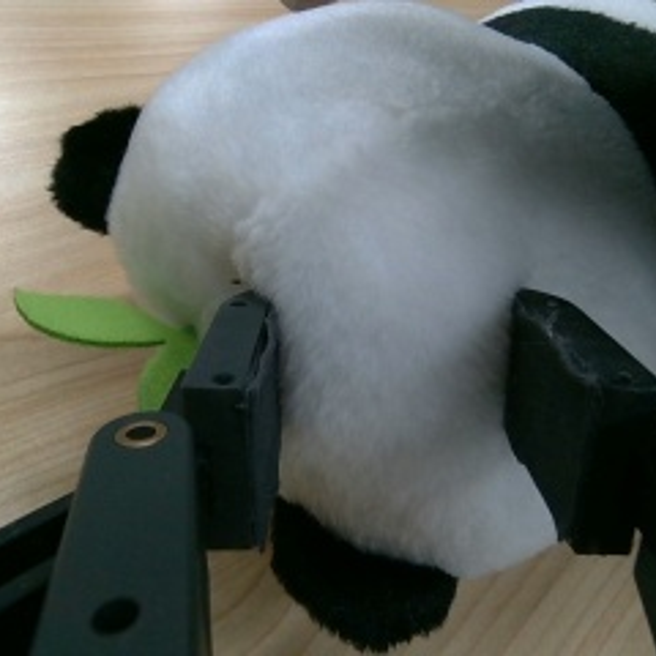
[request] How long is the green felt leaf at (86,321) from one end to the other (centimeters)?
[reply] around 3.6 centimetres
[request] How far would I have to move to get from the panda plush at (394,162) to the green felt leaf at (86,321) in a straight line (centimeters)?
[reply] around 7.9 centimetres
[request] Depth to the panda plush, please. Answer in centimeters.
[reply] around 9.6 centimetres
